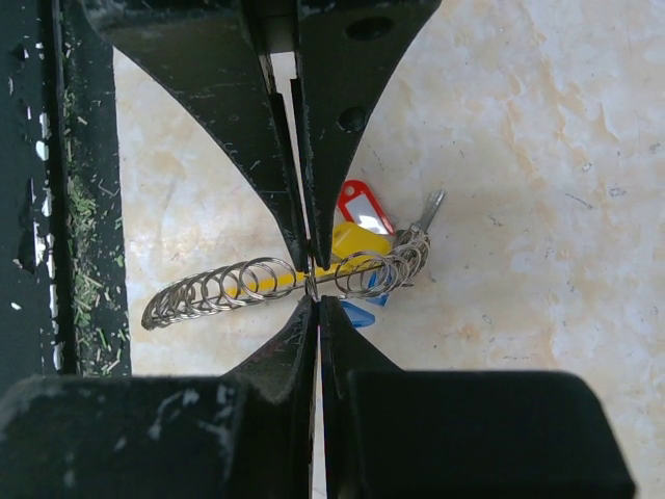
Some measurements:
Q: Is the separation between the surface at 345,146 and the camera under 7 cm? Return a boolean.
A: False
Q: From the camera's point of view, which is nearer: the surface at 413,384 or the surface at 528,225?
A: The surface at 413,384, it seems.
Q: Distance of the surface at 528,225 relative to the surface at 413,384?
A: roughly 24.2 cm
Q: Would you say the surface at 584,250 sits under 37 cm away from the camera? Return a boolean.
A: True
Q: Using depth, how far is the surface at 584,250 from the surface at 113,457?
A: I get 28.2 cm.
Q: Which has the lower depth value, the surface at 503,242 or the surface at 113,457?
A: The surface at 113,457 is the nearer one.
